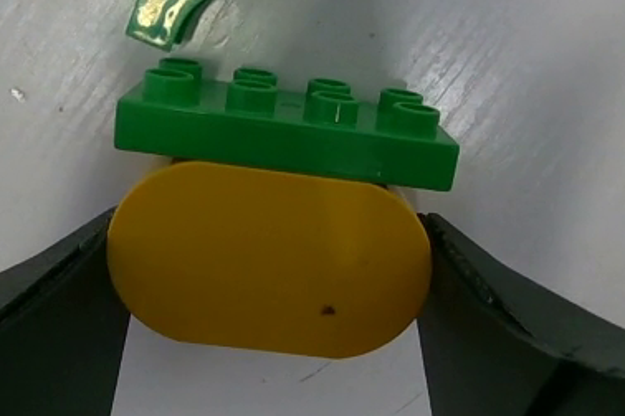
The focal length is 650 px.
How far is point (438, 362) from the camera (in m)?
0.123
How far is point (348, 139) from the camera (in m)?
0.119
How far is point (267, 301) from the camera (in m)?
0.121
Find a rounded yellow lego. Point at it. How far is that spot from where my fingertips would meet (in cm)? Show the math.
Where the fingertips would meet: at (276, 226), depth ≈ 14.9 cm
Rounded yellow lego: at (229, 256), depth ≈ 11.9 cm
Ahead = object depth - fingertip depth = 11.9 - 14.9 = -3.0 cm
Right of the fingertips ≈ -0.8 cm
Down from the fingertips ≈ 0.2 cm
Straight-line distance = √(ahead² + right² + down²) = √((-3.0)² + (-0.8)² + 0.2²) = 3.1 cm
